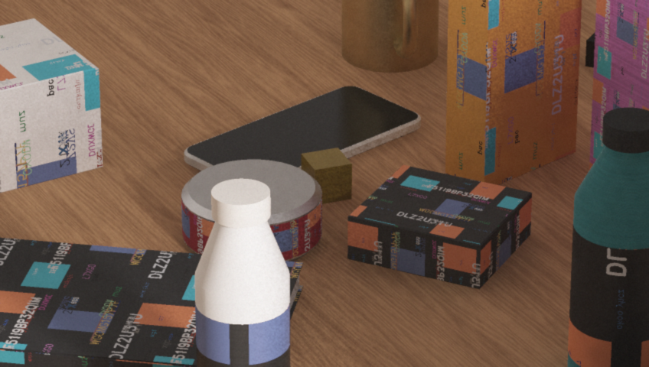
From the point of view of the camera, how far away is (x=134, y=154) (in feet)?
6.117

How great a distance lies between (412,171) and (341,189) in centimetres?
5.2

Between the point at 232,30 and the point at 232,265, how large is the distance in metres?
0.599

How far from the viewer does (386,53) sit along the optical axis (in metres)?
1.971

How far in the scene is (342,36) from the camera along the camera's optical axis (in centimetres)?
199.5

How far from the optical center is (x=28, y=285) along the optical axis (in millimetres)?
1672

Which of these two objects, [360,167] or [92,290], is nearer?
[92,290]

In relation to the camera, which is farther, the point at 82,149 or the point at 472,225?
the point at 82,149

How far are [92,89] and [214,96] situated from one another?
0.143 metres

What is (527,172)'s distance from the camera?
1838 millimetres

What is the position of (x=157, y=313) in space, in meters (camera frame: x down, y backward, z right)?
(0.074, -1.642, -0.095)

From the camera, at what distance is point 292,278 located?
1678mm

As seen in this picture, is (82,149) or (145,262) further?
(82,149)

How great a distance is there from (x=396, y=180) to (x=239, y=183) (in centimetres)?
30.1

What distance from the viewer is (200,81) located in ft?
6.448

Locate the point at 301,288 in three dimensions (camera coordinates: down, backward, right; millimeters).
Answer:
(62, -1700, -14)

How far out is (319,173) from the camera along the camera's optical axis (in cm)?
179.0
